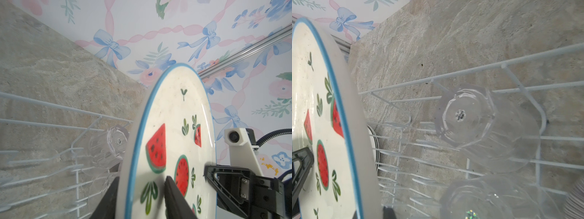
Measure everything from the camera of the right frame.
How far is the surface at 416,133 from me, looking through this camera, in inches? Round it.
Close to 16 inches.
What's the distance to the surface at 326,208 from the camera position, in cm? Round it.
14 centimetres.
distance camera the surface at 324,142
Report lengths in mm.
About 133 millimetres from the camera.
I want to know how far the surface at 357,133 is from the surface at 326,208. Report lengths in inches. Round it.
5 inches or so.
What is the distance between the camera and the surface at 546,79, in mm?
Approximately 300 millimetres.
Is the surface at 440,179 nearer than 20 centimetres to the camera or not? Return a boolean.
false
